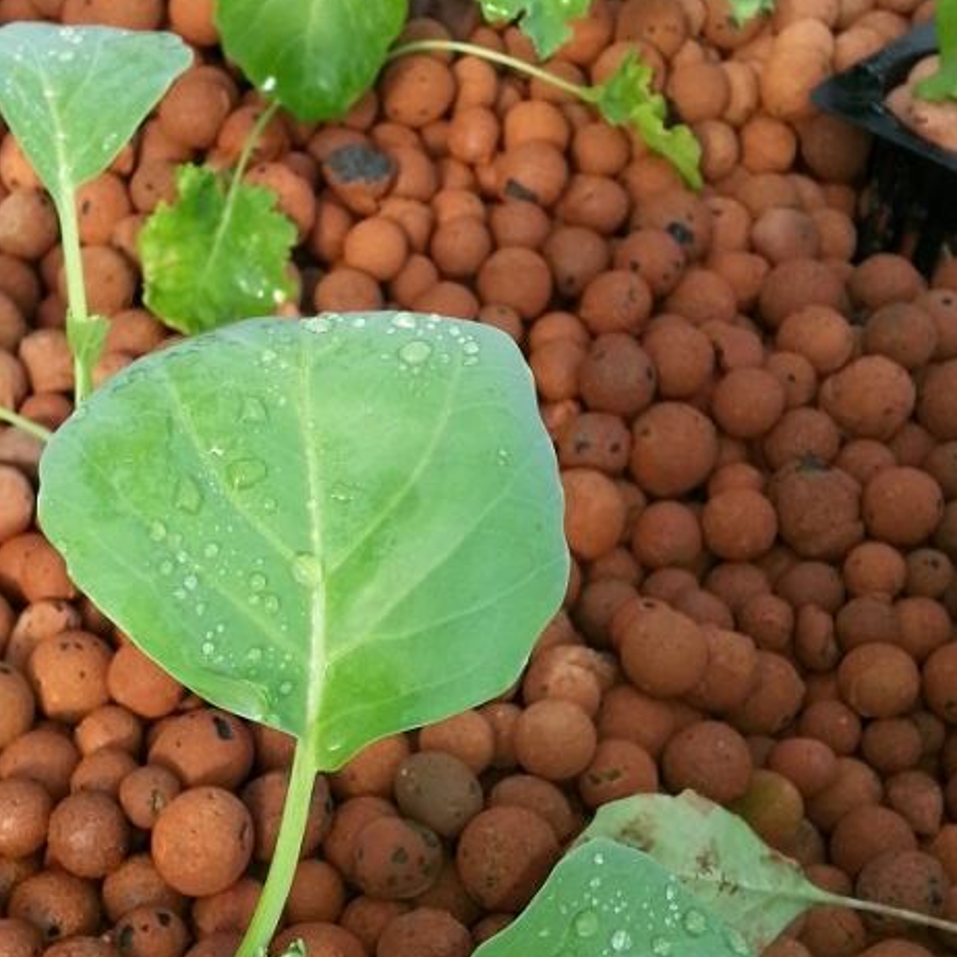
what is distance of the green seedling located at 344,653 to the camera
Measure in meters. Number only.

0.197

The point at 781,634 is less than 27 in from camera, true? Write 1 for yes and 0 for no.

1

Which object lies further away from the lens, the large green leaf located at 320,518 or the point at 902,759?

point at 902,759

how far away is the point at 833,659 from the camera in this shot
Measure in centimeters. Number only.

28.2

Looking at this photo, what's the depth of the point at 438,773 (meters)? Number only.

0.253

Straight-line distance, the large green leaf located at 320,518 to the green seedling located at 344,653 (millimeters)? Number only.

13

